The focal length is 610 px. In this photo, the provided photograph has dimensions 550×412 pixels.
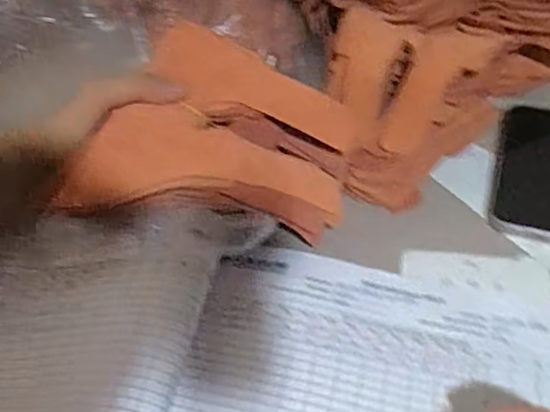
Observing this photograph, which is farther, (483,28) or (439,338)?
(483,28)

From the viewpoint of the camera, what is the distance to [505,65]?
51.0 cm

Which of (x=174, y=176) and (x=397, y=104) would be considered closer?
(x=174, y=176)

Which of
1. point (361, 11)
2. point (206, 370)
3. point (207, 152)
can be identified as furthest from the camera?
point (361, 11)

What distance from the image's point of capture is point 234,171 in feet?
1.316

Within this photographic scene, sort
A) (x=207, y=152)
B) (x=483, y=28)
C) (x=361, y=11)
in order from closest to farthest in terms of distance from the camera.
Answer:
(x=207, y=152)
(x=483, y=28)
(x=361, y=11)

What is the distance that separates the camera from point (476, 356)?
1.259 ft

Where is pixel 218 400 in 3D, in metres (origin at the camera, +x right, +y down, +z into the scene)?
(-0.034, 0.117, 0.365)

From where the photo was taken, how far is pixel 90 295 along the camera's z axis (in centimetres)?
39.8

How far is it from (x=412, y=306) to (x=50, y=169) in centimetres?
27.0

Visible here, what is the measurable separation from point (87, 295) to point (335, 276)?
167 mm

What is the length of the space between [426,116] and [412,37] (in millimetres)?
77

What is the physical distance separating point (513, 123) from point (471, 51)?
0.109 m

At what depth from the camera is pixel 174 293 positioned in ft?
1.269

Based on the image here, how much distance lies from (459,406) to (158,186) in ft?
0.757

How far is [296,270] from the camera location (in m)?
0.427

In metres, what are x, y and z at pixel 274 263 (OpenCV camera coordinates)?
(-0.001, 0.040, 0.430)

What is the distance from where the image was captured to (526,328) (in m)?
0.397

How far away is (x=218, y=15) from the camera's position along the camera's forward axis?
0.591 meters

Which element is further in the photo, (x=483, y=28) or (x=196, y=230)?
(x=483, y=28)

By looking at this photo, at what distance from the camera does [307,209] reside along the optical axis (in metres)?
0.418

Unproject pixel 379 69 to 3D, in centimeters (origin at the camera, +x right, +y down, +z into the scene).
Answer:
(9.0, -11.8, 52.3)

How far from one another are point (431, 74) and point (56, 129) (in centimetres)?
29.1
